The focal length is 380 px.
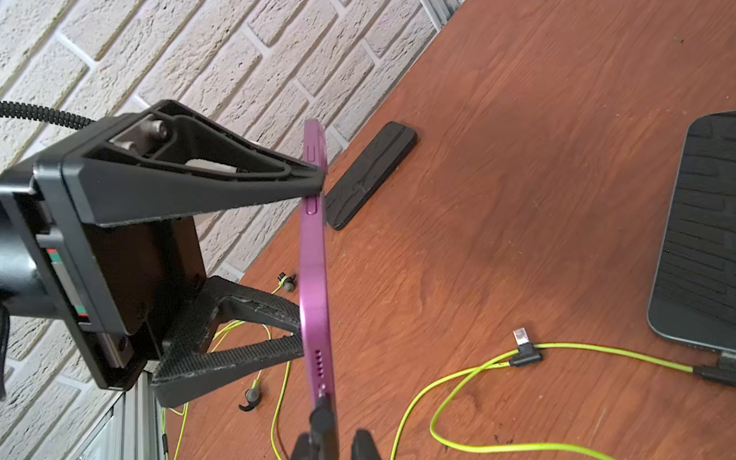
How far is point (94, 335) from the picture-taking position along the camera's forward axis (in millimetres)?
150

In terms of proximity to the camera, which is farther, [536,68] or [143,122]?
[536,68]

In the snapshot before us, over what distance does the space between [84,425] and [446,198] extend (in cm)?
63.9

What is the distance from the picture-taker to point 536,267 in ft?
0.927

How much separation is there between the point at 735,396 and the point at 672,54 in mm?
242

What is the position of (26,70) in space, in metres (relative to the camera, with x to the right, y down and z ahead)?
(-0.385, -0.168, 0.399)

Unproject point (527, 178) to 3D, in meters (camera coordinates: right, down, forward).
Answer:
(0.131, -0.040, 0.331)

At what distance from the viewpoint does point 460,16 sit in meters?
0.556

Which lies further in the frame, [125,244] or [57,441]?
[57,441]

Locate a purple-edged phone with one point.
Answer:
[315,304]

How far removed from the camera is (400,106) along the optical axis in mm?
524

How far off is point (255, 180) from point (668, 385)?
8.86 inches

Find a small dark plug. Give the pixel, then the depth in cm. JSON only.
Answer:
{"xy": [324, 424], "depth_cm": 9.0}

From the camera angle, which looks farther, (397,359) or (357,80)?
(357,80)

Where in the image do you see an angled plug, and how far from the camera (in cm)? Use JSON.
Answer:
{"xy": [723, 371], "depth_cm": 19.5}

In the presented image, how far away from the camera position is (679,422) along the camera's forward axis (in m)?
0.197

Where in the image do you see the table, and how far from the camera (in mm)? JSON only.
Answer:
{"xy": [575, 140], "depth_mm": 325}

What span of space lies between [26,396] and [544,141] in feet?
2.378

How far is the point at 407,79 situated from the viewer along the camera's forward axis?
1.805 feet

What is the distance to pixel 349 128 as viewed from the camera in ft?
2.045

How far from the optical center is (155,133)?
0.463 feet
